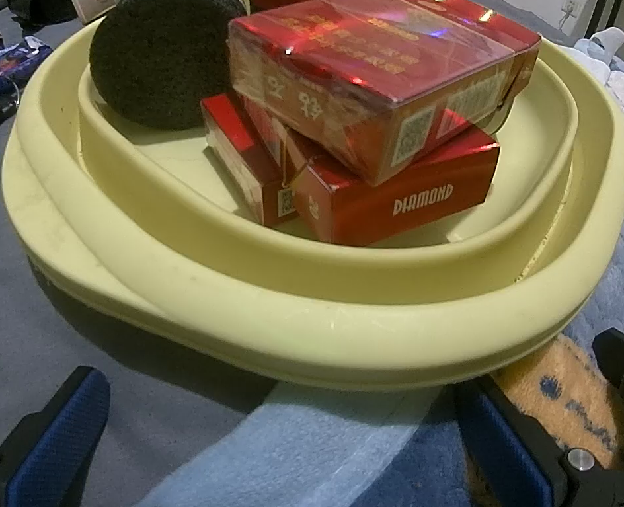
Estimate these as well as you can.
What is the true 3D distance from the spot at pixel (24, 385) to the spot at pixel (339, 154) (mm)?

Approx. 109 mm.

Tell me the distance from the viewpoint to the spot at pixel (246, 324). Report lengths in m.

Approx. 0.075 m.

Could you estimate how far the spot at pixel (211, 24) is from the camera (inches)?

Approx. 4.7 in.

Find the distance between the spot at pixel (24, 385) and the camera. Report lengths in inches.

Approx. 3.7 in.

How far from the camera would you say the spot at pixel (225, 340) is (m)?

Approx. 0.075 m.

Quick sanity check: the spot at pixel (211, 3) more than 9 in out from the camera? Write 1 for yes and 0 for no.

0

